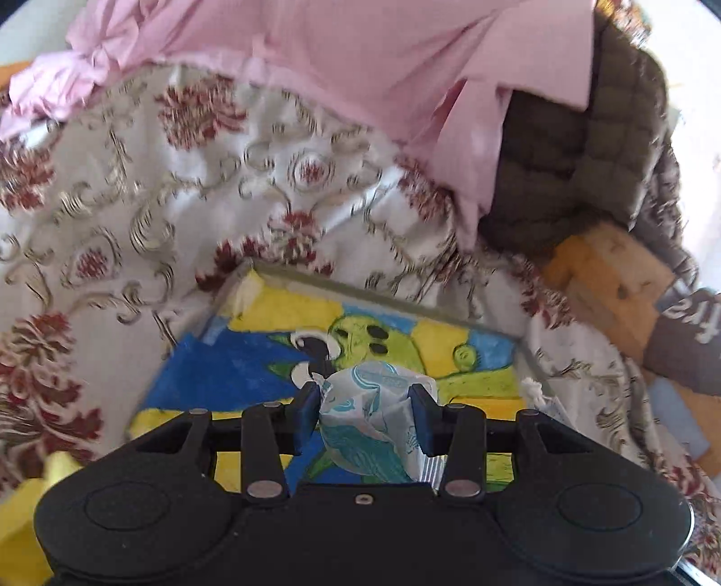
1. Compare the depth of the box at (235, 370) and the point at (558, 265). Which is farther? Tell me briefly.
Farther: the point at (558, 265)
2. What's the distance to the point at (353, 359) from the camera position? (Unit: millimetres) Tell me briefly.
Approximately 335mm.
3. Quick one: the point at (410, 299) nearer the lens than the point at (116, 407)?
No.
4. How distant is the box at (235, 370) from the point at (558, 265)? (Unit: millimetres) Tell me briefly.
587mm or so.
